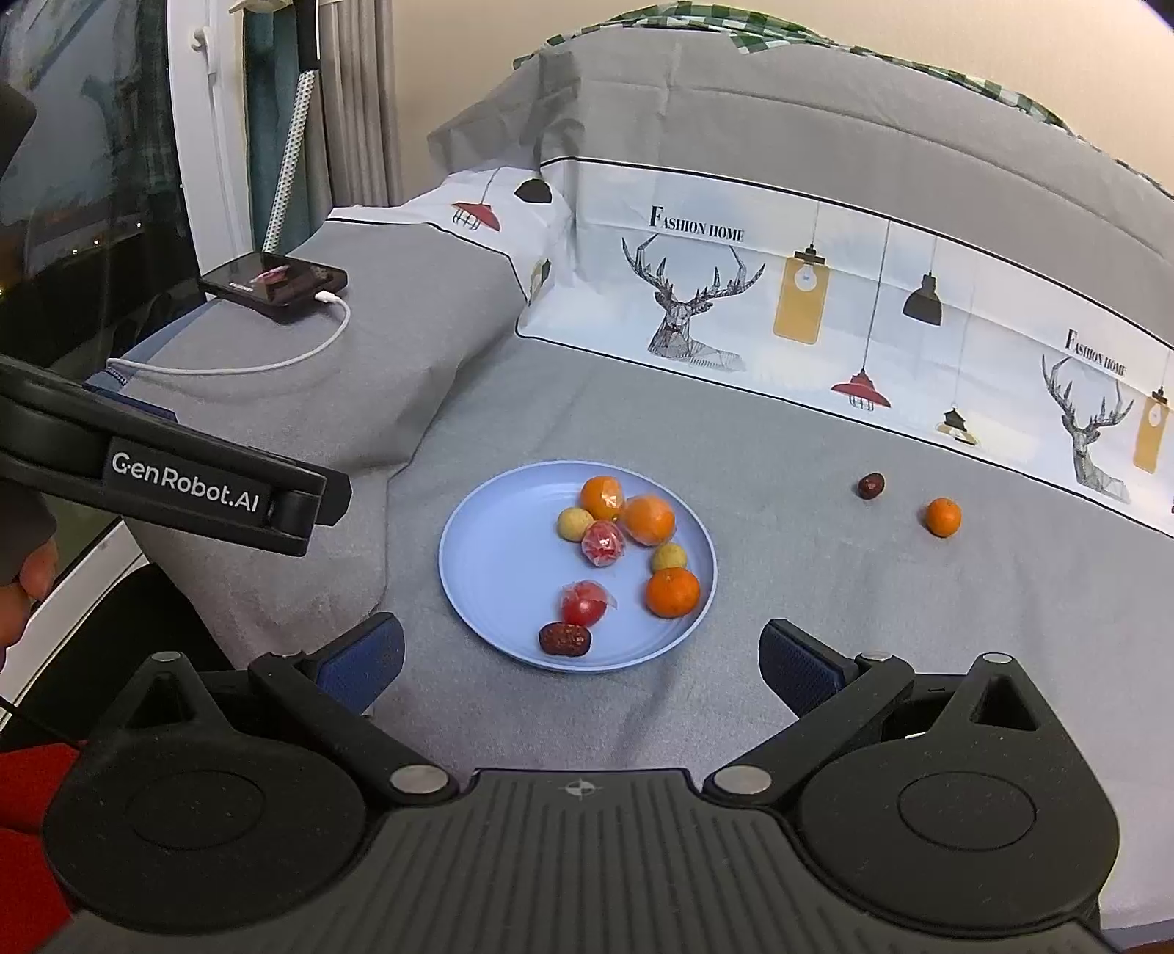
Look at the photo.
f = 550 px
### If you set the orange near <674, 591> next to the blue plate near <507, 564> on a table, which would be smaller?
The orange

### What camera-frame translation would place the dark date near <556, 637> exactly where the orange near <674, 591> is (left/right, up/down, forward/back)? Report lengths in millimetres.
Right 79 mm, up 25 mm, forward 26 mm

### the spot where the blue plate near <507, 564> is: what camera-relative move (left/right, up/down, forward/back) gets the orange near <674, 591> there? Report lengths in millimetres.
Left 119 mm, up 14 mm, forward 36 mm

